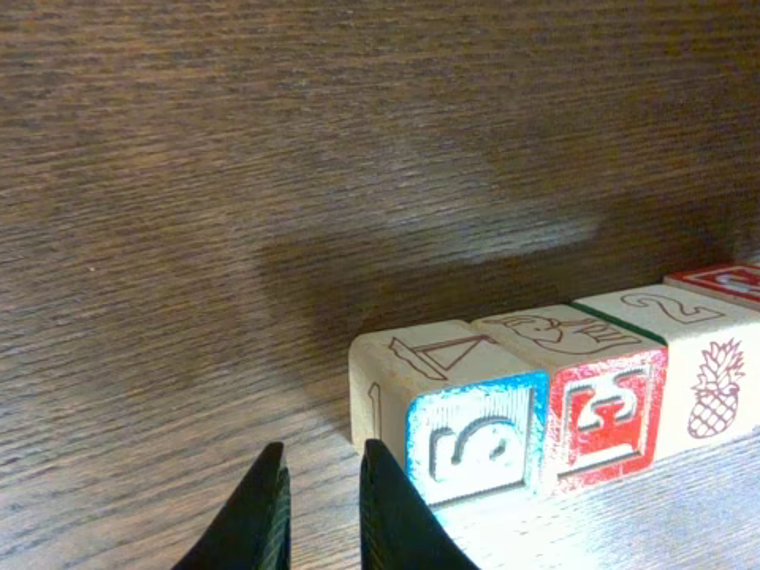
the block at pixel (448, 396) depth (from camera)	9.4 centimetres
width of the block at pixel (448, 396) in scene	4.1 centimetres
